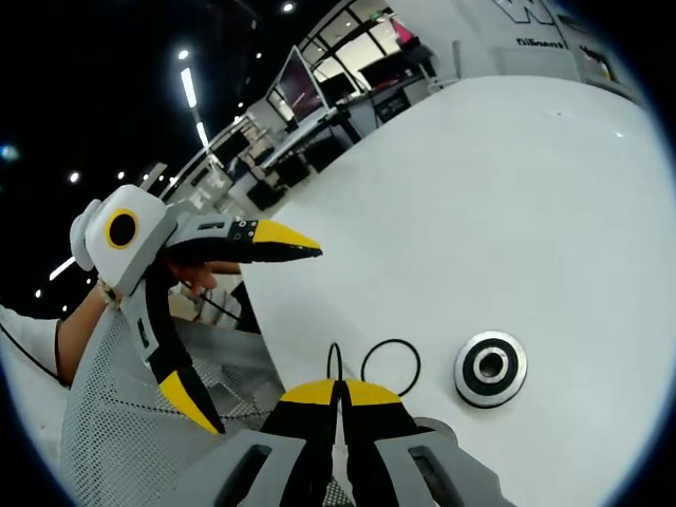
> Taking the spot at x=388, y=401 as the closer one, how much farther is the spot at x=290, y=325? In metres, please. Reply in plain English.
The spot at x=290, y=325 sits 0.146 m further back.
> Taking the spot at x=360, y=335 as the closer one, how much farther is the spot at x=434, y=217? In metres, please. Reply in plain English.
The spot at x=434, y=217 sits 0.038 m further back.
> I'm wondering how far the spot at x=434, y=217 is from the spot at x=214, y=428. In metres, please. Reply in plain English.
0.251 m
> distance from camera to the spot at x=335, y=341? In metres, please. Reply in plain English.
The camera is 0.181 m from the spot at x=335, y=341.
